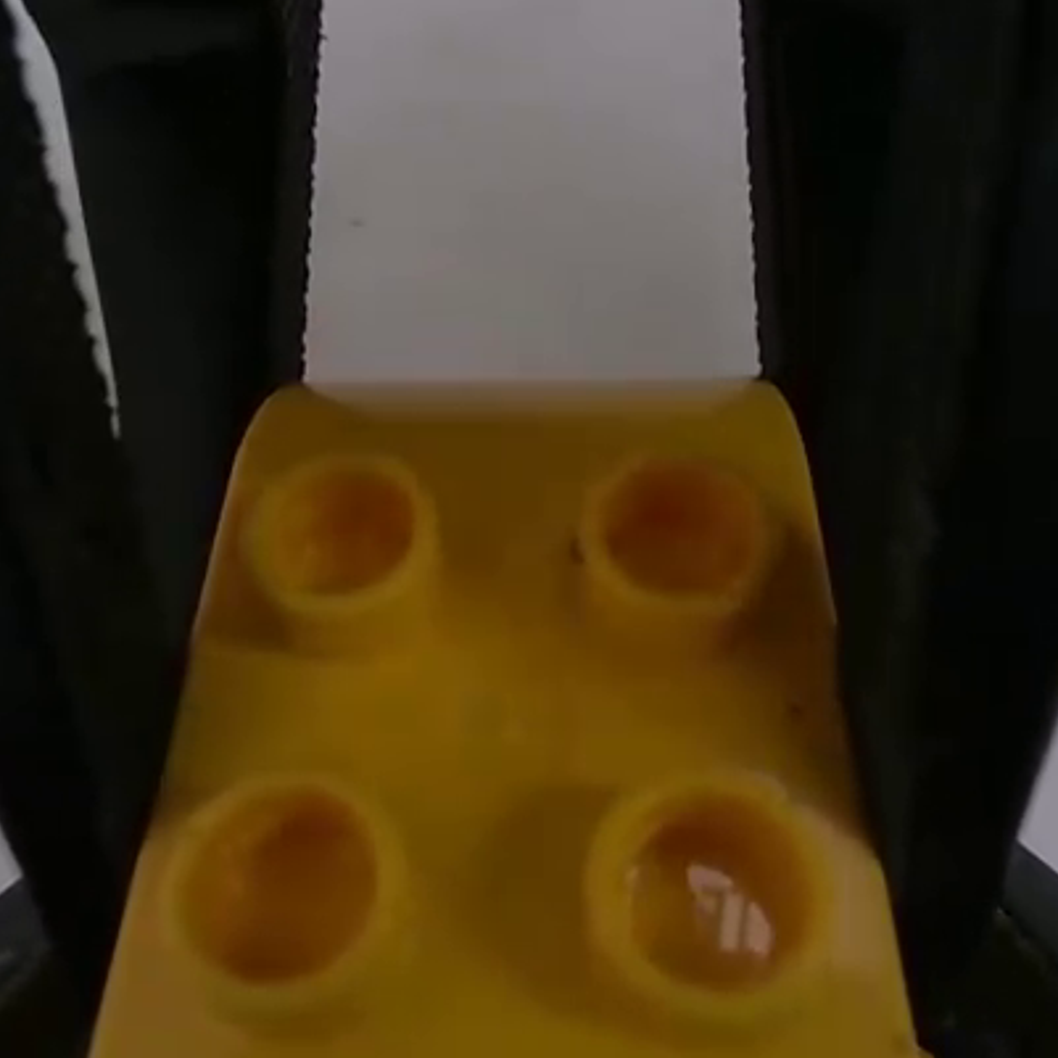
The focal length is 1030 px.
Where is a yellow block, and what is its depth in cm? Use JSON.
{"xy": [510, 806], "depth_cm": 5.6}
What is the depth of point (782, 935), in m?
0.05
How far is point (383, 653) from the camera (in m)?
0.06
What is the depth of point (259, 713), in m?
0.06
